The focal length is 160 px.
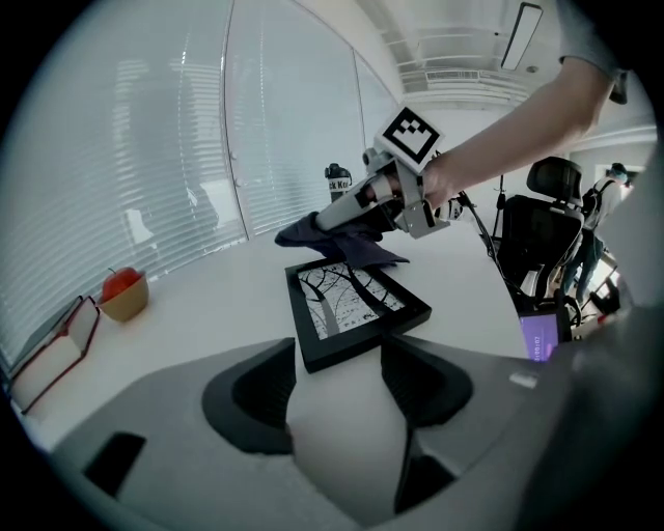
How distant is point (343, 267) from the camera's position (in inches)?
8.66

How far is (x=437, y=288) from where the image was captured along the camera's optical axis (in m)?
0.164

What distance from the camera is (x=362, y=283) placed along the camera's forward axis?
17.9 centimetres

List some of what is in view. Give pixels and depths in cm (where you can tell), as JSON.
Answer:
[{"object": "dark cloth", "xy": [332, 236], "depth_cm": 21.3}, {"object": "red apple", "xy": [122, 280]}, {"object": "bowl", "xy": [125, 304]}]

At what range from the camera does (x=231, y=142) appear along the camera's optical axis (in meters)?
0.392

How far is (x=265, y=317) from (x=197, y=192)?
0.483 metres

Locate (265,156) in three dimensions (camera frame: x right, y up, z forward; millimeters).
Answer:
(-262, 409, 507)

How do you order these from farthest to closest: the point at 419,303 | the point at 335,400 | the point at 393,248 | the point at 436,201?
1. the point at 393,248
2. the point at 436,201
3. the point at 419,303
4. the point at 335,400

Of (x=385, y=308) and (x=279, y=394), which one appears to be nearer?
(x=279, y=394)

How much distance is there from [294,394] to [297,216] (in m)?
0.696

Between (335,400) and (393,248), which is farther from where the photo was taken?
(393,248)

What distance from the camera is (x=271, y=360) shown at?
0.075 meters

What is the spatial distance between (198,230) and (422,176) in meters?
0.570

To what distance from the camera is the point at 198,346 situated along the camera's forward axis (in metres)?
0.115

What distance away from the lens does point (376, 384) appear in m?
0.085

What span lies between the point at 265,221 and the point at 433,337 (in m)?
0.621

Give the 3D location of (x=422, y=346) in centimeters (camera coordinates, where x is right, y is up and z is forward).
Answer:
(5.5, -5.2, 8.2)

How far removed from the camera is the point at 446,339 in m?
0.104
